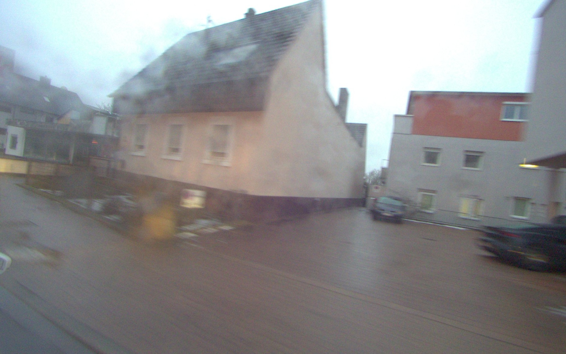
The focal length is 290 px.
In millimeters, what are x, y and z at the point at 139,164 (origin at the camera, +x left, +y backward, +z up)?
(6273, -12643, 874)

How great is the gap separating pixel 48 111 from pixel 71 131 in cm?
2273

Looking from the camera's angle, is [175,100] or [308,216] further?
[308,216]

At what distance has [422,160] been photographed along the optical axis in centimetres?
2370

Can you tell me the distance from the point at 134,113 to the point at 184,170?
4520 mm

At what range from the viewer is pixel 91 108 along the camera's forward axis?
35.5m

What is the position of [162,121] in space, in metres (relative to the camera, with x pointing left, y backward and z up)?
(5.00, -11.93, 2.50)

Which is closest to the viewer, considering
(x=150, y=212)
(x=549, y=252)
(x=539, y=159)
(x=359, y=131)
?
(x=150, y=212)

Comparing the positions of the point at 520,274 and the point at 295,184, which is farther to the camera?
the point at 295,184

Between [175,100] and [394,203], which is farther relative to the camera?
[394,203]

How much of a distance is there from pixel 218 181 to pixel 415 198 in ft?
62.1

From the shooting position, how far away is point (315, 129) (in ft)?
45.8

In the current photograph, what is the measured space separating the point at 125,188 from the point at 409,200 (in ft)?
68.0

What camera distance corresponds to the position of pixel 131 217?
242 inches

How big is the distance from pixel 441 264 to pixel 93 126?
2726cm

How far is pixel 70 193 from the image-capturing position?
28.2 ft

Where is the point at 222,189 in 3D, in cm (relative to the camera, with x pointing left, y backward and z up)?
(204, -967, -14)

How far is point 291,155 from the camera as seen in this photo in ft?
37.3

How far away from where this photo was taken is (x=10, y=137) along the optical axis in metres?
31.2

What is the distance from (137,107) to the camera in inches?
479

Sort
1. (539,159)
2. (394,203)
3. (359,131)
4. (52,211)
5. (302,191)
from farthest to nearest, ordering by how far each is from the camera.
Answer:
(359,131) > (394,203) > (302,191) > (539,159) > (52,211)

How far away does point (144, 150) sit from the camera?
12.7m

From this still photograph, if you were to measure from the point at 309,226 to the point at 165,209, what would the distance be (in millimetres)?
5541
